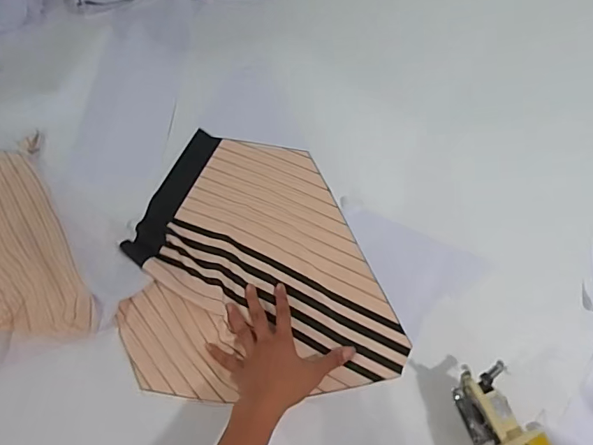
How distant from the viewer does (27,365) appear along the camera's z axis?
0.66 m

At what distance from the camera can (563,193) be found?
0.63 m

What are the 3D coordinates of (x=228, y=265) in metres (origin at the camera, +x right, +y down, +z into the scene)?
(-0.094, 0.060, 0.649)

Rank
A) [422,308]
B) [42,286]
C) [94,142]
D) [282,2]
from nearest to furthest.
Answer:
[422,308] < [42,286] < [94,142] < [282,2]

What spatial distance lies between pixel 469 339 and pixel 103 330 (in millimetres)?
493

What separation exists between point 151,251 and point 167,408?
212mm

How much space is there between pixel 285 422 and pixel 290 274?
0.609ft

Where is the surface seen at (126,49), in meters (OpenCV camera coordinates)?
(-0.323, -0.336, 0.855)

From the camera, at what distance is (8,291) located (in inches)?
26.21

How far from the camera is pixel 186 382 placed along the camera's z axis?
60.3 centimetres

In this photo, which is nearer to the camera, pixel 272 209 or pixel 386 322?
pixel 386 322

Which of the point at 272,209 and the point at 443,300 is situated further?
the point at 272,209

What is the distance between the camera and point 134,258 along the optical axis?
2.176 feet

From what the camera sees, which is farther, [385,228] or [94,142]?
[94,142]

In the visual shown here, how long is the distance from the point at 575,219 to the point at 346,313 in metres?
0.36

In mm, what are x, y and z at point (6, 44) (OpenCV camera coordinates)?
(-583, -365, 925)

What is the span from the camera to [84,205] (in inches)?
27.73

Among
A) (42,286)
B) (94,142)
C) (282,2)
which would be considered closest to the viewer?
(42,286)

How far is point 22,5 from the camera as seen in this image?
0.96m

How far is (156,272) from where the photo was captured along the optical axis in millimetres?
656

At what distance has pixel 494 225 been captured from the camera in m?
0.63

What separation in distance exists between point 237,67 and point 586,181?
62.4 cm

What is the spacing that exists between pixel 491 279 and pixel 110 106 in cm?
69.1
